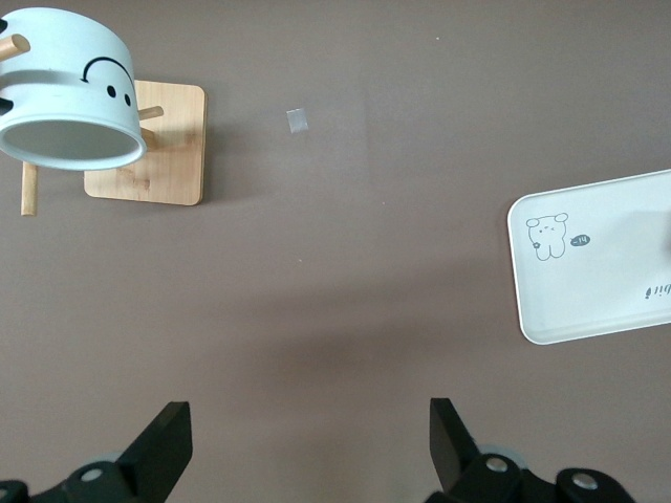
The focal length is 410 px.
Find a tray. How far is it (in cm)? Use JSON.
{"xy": [590, 245], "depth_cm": 57.2}
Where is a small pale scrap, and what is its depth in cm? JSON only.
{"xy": [297, 117], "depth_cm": 55.2}
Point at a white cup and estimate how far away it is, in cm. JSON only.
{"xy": [68, 89], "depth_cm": 27.1}
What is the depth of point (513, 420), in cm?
60.7
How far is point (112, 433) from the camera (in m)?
0.61
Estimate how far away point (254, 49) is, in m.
0.54
